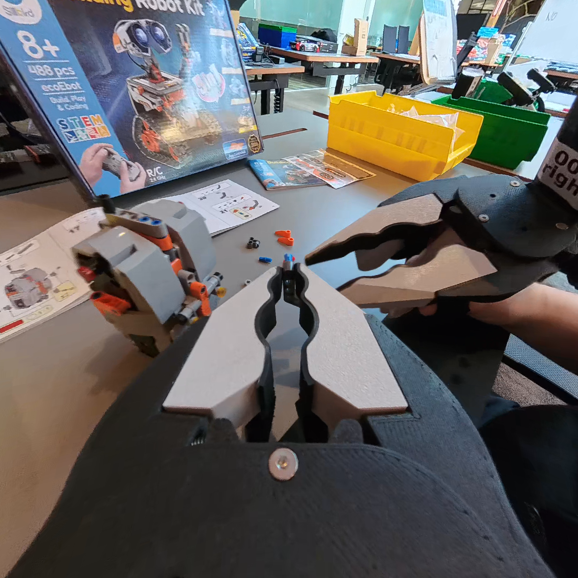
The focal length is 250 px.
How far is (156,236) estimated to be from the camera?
141mm

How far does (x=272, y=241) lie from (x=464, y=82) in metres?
1.319

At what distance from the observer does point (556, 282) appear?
415 mm

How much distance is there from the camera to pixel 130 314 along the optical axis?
0.154 m

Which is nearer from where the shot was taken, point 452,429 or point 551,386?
point 452,429

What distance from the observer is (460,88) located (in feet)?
3.563

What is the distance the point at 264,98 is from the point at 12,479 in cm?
284.9

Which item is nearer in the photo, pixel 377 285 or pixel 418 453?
pixel 418 453

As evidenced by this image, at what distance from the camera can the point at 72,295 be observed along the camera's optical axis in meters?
0.241

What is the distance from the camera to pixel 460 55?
134.16 inches

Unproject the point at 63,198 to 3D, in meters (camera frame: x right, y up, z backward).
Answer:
(-0.330, 0.131, -0.367)

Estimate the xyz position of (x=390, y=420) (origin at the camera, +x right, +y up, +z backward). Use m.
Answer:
(0.025, -0.033, -0.061)

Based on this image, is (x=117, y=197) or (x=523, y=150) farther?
(x=523, y=150)

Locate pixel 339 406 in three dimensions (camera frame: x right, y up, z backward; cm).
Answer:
(1.3, -3.1, -6.5)

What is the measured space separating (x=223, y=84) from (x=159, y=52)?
3.94 inches

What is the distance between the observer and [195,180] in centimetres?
44.3

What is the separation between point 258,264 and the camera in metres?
0.304

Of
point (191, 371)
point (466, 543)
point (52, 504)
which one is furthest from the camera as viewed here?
point (52, 504)

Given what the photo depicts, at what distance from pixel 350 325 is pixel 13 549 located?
0.213 metres

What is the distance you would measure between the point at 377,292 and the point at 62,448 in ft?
0.740

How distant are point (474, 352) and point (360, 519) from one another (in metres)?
0.234

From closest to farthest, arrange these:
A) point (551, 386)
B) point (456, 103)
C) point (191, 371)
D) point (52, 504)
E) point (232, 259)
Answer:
1. point (191, 371)
2. point (52, 504)
3. point (232, 259)
4. point (551, 386)
5. point (456, 103)

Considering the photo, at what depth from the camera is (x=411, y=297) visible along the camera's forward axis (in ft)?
0.473
